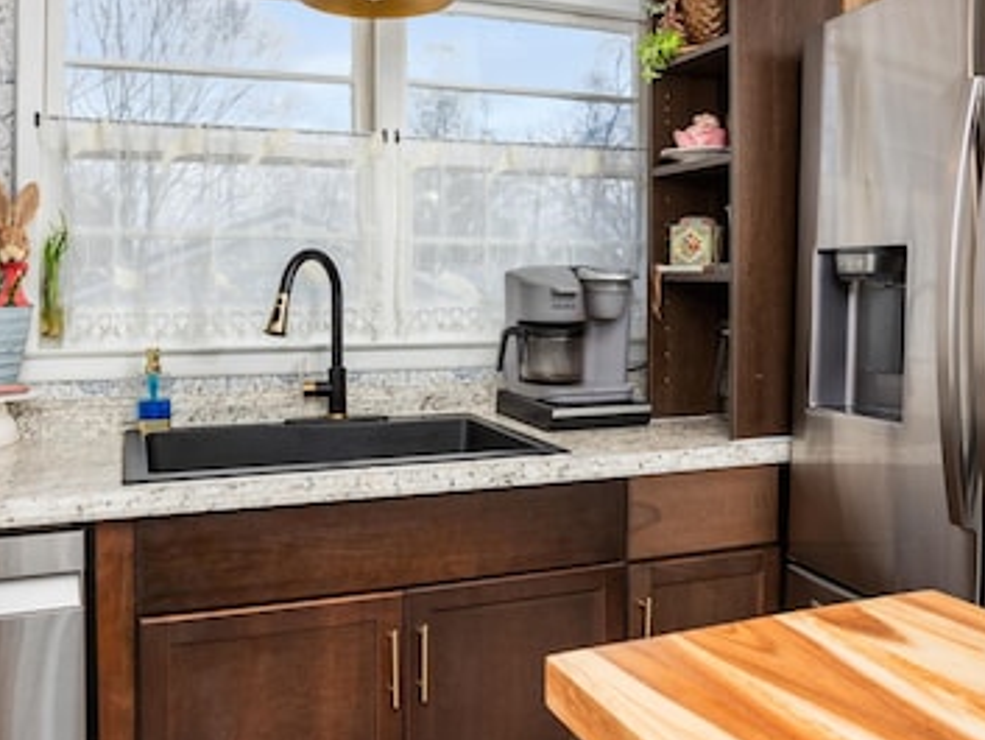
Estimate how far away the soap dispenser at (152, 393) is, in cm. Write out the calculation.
Opposite edges: (148, 349), (154, 432)
Actual size ≈ 19.7 cm
Apparent size = sqrt((154 - 148)^2 + (432 - 349)^2) = 83 px
Focal length ≈ 870 px
Depth = focal length * actual size / apparent size = 870 * 19.7 / 83 = 206.5 cm
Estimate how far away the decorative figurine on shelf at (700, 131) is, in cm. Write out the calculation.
Opposite edges: (673, 134), (726, 134)
Actual size ≈ 14.0 cm
Apparent size = 726 - 673 = 53 px
Depth = focal length * actual size / apparent size = 870 * 14.0 / 53 = 229.8 cm
